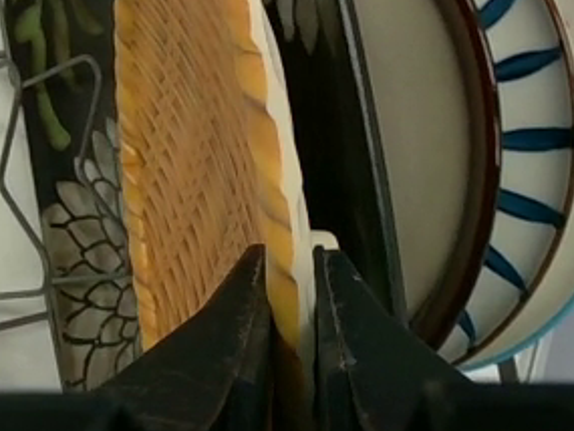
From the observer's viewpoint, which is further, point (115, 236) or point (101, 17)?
point (115, 236)

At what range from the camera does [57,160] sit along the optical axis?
32.3 centimetres

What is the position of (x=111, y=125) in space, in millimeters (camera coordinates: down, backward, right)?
(-32, -285, -63)

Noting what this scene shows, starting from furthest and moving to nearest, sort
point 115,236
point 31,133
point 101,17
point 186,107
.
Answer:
point 31,133 → point 115,236 → point 101,17 → point 186,107

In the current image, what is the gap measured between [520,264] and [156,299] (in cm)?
11.9

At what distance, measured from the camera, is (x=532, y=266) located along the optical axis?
26.1cm

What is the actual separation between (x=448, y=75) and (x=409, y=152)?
0.082ft

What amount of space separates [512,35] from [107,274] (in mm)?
174

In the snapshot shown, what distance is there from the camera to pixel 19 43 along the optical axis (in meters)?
0.323

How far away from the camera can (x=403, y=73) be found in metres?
0.232

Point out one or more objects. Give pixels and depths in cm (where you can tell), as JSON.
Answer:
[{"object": "orange plate", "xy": [190, 115]}, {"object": "red-rimmed cream plate", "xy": [413, 75], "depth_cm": 23.1}, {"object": "striped plate", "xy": [532, 55], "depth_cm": 25.0}]

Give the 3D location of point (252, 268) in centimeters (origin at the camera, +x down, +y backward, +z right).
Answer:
(0.8, -12.8, -0.5)

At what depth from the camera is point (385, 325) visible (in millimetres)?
102

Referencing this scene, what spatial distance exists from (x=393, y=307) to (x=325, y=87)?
0.182ft

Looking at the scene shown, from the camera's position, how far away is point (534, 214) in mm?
255

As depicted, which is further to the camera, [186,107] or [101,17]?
[101,17]

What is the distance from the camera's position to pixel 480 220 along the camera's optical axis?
0.225m

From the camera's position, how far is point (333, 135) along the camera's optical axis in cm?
19.4
